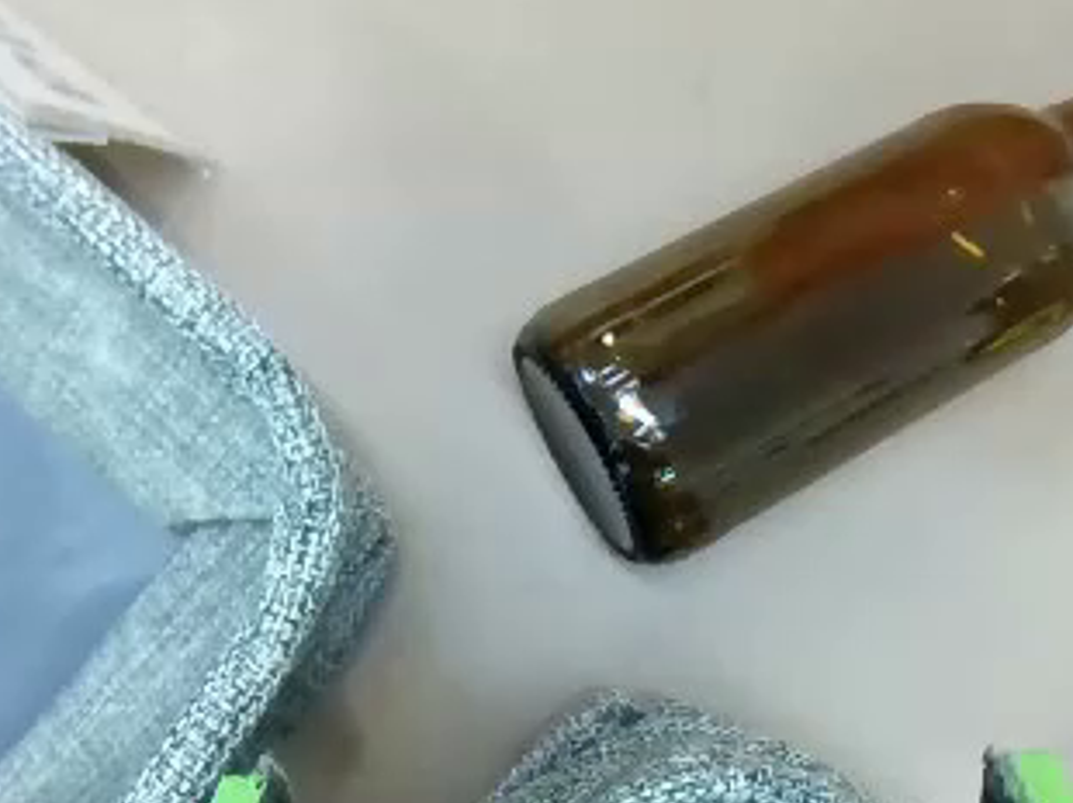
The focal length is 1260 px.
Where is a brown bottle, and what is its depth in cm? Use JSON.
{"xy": [725, 368], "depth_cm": 22.0}
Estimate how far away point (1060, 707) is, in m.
0.275
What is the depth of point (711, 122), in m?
0.280
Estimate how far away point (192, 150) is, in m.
0.262
